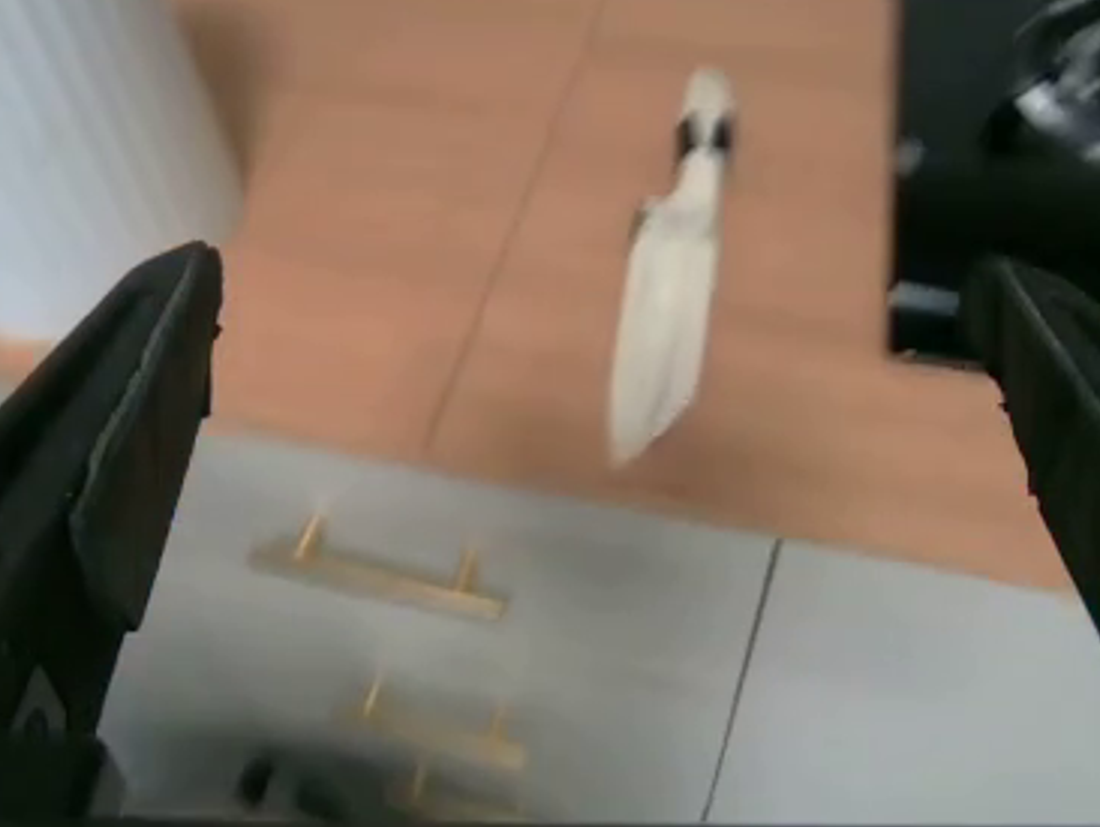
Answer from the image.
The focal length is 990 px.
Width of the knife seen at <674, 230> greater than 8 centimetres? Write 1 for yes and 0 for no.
0
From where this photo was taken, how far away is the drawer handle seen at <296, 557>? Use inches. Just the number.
24.1
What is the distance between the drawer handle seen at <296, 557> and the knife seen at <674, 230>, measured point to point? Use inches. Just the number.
12.4
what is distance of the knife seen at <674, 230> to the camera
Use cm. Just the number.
50.0
